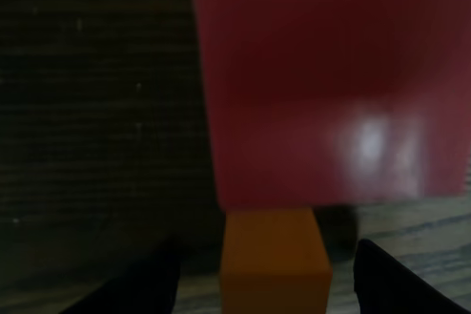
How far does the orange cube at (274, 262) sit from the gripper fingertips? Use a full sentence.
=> The orange cube at (274, 262) lies roughly 28mm from the fingertips.
